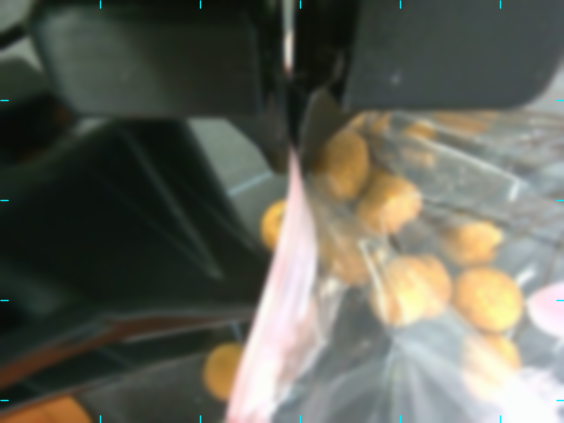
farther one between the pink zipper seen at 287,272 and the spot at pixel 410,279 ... The spot at pixel 410,279.
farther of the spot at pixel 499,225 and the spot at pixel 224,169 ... The spot at pixel 224,169.
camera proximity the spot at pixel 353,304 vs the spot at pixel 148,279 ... The spot at pixel 148,279.
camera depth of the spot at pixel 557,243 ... 14.8 centimetres.
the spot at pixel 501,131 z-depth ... 16.4 centimetres.
